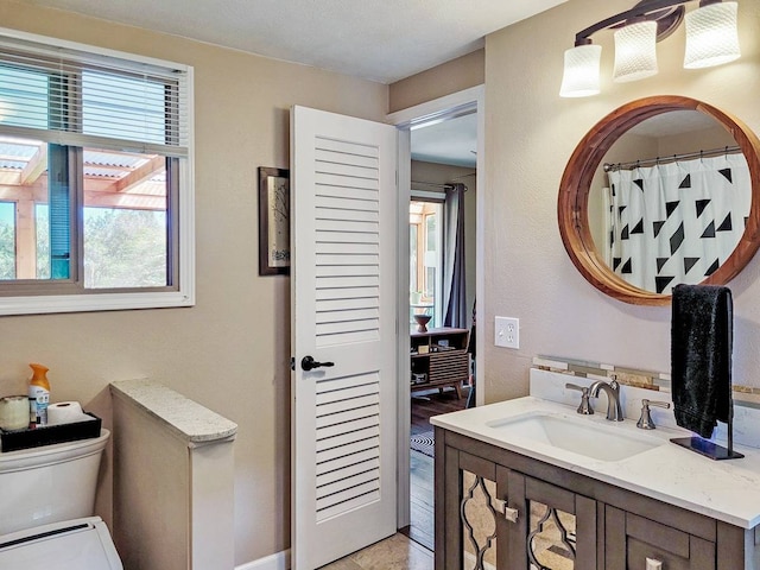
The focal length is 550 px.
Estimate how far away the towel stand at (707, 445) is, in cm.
144.1
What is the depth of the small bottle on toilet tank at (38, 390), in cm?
186.7
